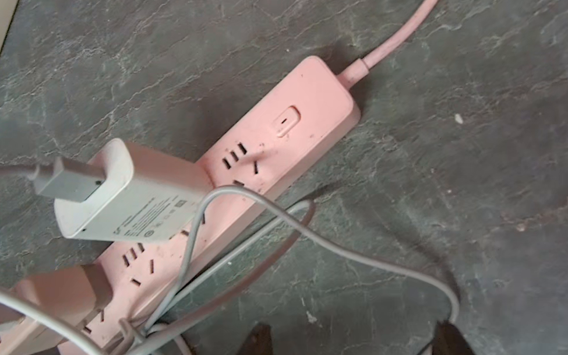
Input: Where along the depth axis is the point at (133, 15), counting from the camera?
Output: It's roughly 32.4 cm from the lens.
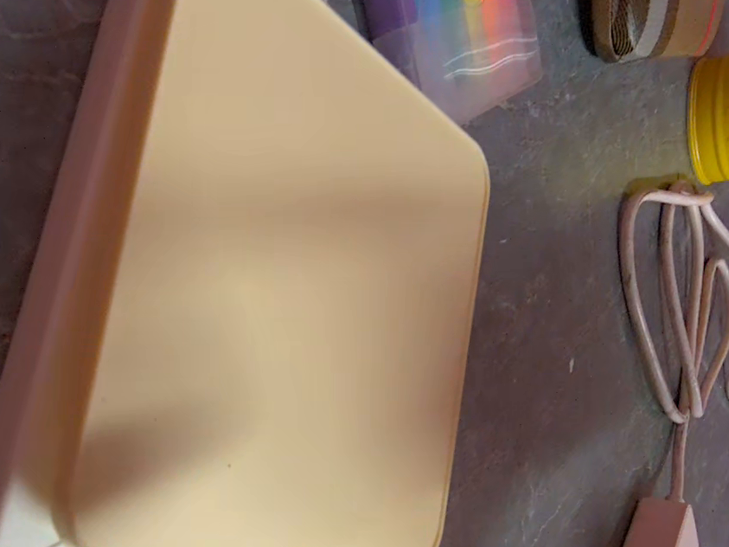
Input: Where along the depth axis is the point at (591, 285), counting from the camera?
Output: It's roughly 38.5 cm from the lens.
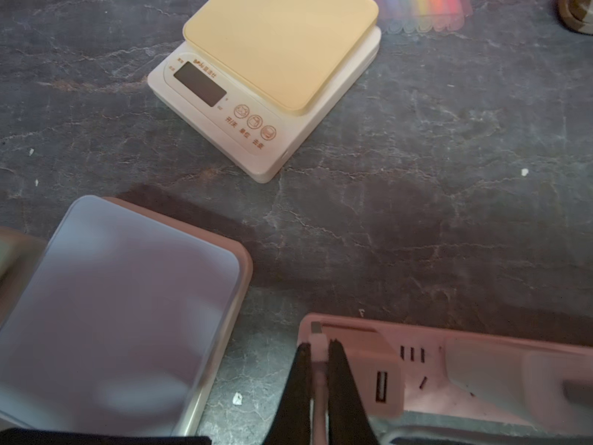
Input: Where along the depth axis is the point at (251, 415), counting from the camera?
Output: It's roughly 17.5 cm from the lens.
